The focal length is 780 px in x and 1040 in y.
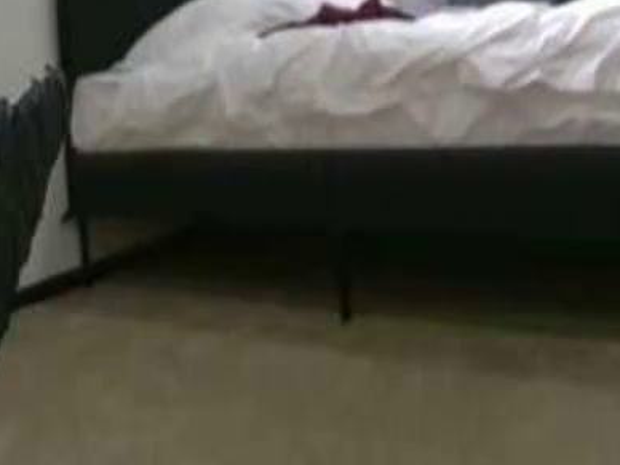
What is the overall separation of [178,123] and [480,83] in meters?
0.910

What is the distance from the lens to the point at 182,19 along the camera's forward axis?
101.20 inches

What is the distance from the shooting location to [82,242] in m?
2.577

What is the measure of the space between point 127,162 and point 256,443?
1082mm

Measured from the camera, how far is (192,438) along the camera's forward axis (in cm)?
152.9

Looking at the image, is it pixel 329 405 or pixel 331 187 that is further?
pixel 331 187

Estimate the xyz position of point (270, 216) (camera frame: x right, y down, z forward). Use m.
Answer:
(-0.104, -0.037, 2.096)

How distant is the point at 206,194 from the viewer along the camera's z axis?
2.213 m

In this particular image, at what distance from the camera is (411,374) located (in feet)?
5.560

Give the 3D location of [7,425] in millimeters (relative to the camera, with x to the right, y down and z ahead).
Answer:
(-621, 292, 1663)

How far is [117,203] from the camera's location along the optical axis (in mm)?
2431

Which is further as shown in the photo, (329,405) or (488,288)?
(488,288)

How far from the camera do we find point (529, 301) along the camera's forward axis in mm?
2020

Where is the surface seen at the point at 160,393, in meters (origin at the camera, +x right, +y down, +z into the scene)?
(-0.323, 0.256, 1.744)

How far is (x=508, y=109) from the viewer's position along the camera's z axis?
66.44 inches

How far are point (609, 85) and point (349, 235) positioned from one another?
0.715 metres

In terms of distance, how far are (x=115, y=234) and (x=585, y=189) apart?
64.23 inches

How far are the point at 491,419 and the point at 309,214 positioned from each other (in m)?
0.715

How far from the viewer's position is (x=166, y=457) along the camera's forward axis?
4.838ft

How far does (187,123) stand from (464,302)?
0.841m
